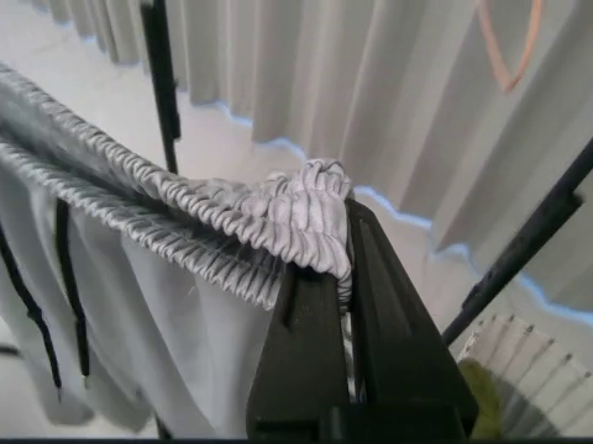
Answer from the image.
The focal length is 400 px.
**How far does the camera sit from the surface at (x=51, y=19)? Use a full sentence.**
The estimated depth of the surface at (x=51, y=19) from the camera is 2.158 m.

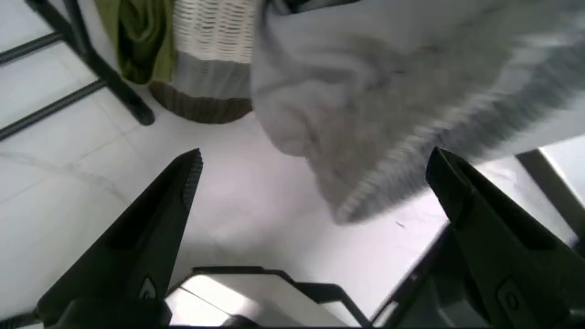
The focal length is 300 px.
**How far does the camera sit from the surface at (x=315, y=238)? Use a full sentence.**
The estimated depth of the surface at (x=315, y=238) from the camera is 0.823 m.

